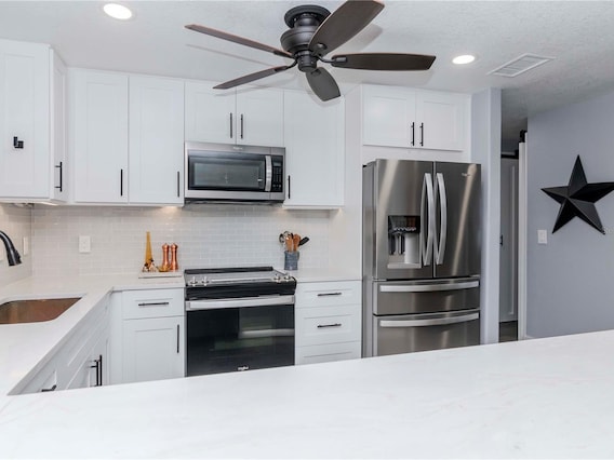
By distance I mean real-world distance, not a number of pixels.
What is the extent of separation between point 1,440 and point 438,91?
3264mm

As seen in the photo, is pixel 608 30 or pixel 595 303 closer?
pixel 608 30

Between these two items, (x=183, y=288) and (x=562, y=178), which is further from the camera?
(x=562, y=178)

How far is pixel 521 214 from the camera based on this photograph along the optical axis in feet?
13.3

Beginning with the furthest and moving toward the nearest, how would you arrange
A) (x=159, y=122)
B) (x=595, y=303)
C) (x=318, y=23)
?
1. (x=595, y=303)
2. (x=159, y=122)
3. (x=318, y=23)

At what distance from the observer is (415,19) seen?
195 cm

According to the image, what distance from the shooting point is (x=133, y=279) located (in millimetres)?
2670

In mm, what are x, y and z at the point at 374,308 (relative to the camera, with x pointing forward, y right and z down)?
(2784, 485, 565)

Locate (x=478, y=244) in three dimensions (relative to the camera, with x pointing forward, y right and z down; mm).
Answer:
(2987, 1311, 112)

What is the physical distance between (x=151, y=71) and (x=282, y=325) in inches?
78.6

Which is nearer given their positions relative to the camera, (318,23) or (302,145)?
(318,23)

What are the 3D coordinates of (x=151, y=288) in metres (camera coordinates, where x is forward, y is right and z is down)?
(2.44, -1.00, 0.38)

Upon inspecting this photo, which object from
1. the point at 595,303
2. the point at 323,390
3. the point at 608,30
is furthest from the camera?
the point at 595,303

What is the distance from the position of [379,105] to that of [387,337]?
1745mm

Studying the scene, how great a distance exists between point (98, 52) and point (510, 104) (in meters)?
3.30

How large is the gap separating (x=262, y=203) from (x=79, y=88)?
1474 mm

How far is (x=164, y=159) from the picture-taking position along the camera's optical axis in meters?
2.73

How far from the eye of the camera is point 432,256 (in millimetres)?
2826

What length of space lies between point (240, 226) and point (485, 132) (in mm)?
2096

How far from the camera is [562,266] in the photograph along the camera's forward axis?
11.7ft

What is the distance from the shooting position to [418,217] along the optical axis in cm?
283

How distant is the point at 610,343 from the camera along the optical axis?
1.30m

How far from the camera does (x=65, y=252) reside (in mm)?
2776
